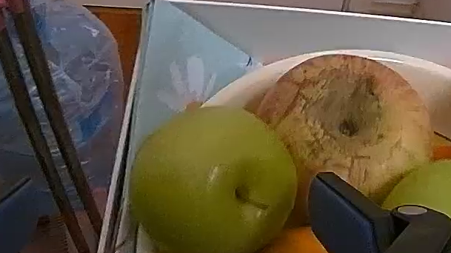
1. Which has fewer pixel columns between it and the image's right edge: the brownish apple near <344, 124> or the green apple near <211, 183>?
The brownish apple
2. Looking from the camera, where would a wedge on the brownish apple near <344, 124> stop it from drifting sideways into the green apple near <211, 183>, left or right?
Left
3. Using screen coordinates where y increases downward, is the dy needed to move a cursor from the green apple near <211, 183> to the brownish apple near <344, 124> negative or positive?
Negative
